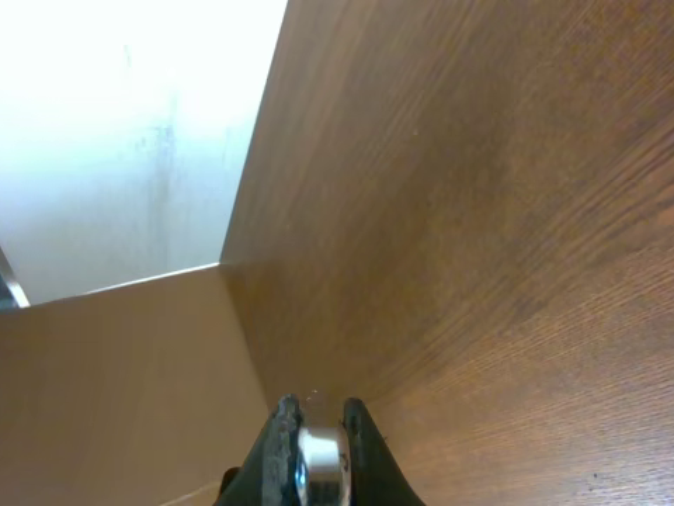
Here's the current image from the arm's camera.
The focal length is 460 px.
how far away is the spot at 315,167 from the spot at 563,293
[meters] They're about 0.321 meters apart.
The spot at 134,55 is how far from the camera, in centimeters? 49.3 centimeters.
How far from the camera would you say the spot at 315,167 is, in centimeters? It's roughly 52.6 centimeters from the lens.
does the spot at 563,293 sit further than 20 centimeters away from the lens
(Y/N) Y.
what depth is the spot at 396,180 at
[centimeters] The camera is 40.0 centimeters from the spot at 396,180.
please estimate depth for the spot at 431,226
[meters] About 0.371 meters.
